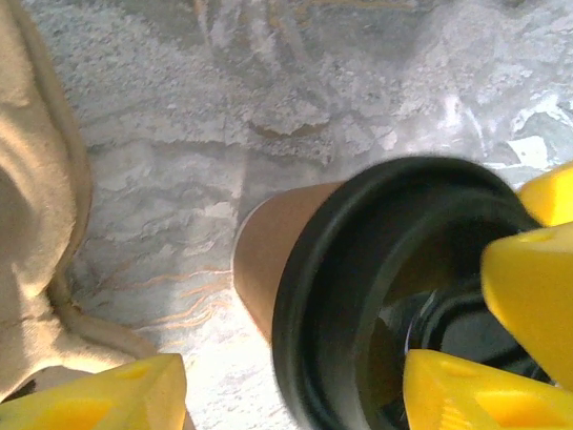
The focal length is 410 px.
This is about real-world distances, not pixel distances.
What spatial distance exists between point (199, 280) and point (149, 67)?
0.089 meters

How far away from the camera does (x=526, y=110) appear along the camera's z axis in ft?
0.813

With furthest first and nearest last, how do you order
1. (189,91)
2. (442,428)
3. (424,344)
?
(189,91) > (424,344) > (442,428)

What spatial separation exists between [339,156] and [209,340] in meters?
0.104

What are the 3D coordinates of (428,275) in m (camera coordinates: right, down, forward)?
(0.033, 0.014, 0.095)

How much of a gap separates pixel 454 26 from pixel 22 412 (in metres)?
0.243

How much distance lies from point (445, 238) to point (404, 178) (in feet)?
0.058

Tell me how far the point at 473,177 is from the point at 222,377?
0.455ft

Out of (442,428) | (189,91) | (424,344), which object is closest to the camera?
(442,428)

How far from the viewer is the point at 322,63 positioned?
0.627ft

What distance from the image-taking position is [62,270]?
4.53 inches

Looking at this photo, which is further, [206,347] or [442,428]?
[206,347]

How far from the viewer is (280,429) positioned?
7.92 inches

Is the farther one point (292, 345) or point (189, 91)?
point (189, 91)

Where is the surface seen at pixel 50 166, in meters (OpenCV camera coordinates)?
(-0.058, -0.012, 0.100)

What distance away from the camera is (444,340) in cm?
9.4

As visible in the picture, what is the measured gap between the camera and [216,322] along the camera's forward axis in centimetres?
18.3

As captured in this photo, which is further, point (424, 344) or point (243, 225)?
point (243, 225)

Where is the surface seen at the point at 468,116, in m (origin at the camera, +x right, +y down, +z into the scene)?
(0.102, -0.055, 0.230)

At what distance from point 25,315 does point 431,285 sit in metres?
0.101

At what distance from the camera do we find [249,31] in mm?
176

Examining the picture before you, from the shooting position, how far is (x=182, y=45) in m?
0.166

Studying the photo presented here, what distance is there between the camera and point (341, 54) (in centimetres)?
19.5
